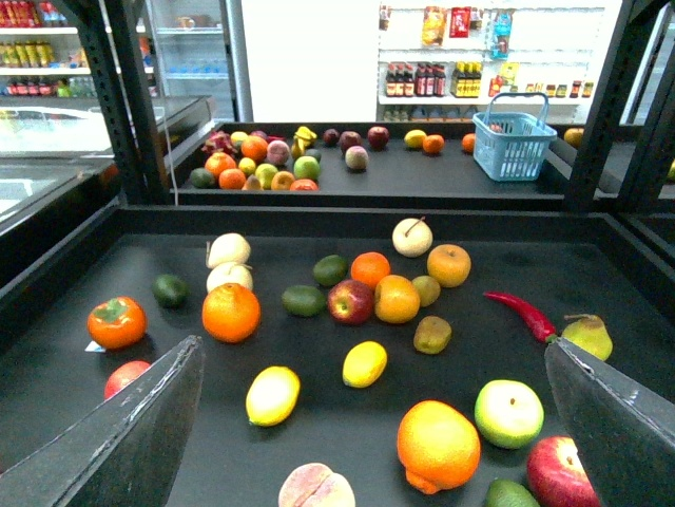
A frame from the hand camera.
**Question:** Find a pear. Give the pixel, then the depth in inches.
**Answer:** x=587, y=336, 25.4 inches

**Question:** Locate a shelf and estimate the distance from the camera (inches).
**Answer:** x=591, y=264, 36.8 inches

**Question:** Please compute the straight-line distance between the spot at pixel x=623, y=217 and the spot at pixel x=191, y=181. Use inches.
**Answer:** 47.7 inches.

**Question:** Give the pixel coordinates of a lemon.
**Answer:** x=272, y=396

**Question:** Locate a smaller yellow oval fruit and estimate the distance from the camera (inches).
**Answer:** x=364, y=362, 24.6 inches

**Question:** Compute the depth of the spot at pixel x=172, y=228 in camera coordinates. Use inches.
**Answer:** 41.1 inches.

